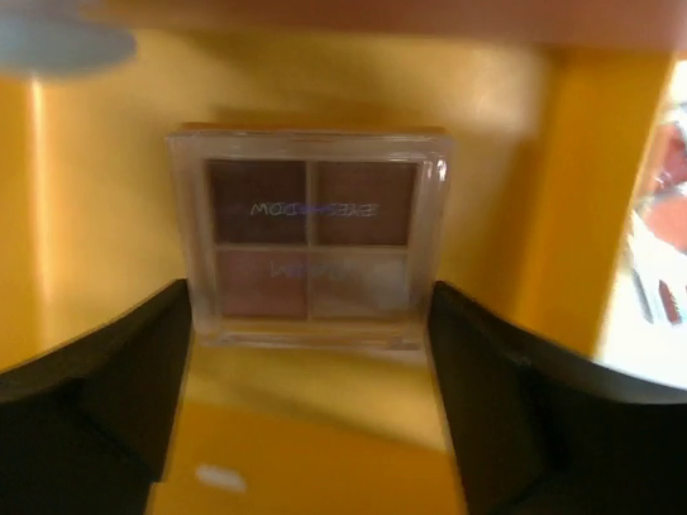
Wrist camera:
am I lined up on the square brown eyeshadow palette to within 0.4 in no
